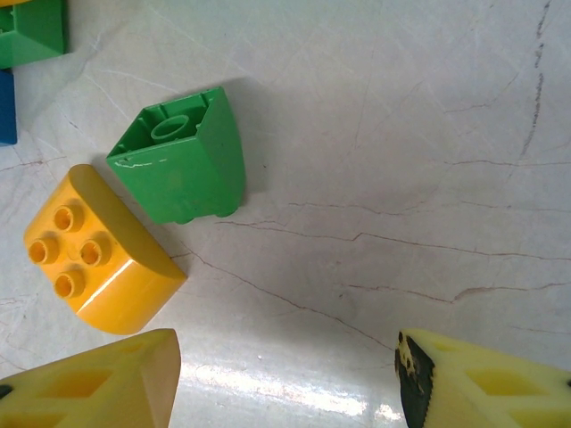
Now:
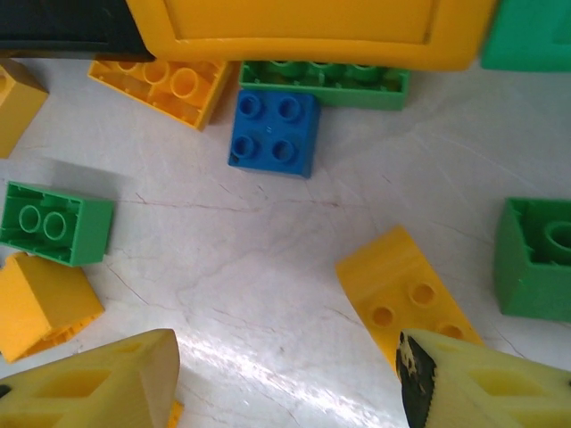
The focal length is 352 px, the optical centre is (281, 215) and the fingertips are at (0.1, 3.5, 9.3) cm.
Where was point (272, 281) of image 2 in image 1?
[6, 251]
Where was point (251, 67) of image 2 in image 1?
out of view
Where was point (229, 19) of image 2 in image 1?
out of view
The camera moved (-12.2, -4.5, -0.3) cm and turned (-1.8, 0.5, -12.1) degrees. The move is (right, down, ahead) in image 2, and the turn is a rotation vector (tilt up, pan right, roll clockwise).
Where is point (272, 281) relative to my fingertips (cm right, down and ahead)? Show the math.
Same point in image 1: (6, 251)
Lens distortion: small
Corrected for the turn = (6, 251) rotated by (1.8, -0.5, 12.1) degrees = (1, 181)
Shift in x = 1 − 272 = -271 px
Pixels from centre = 1 − 281 = -280 px
Depth = (focal length × move right − pixels from centre × move ahead) / shift = (352 × (-12.2) − (-280) × (-0.3)) / (-271) = (-4294.4 − 84) / (-271) = -4378.4 / (-271) = 16.2 cm
Right of the camera = (x − centre x) × depth / focal length = (272 − 281) × 16.2 / 352 = -0.4 cm
Down from the camera = (y − centre y) × depth / focal length = (281 − 215) × 16.2 / 352 = 3.0 cm
Offset = (right, down, depth) − fingertips = (-0.4, 3.0, 16.2) − (0.1, 3.5, 9.3) = (-0.5, -0.5, 6.9) cm
Between the fingers? no
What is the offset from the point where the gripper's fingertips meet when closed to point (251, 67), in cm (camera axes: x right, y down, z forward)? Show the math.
Same point in image 1: out of view, so can't triangulate
Depth ≈ 14.0 cm
Right of the camera = (x − centre x) × depth / focal length = (251 − 281) × 14.0 / 352 = -1.2 cm
Down from the camera = (y − centre y) × depth / focal length = (67 − 215) × 14.0 / 352 = -5.9 cm
Offset = (right, down, depth) − fingertips = (-1.2, -5.9, 14.0) − (0.1, 3.5, 9.3) = (-1.3, -9.4, 4.7) cm
Between the fingers? no
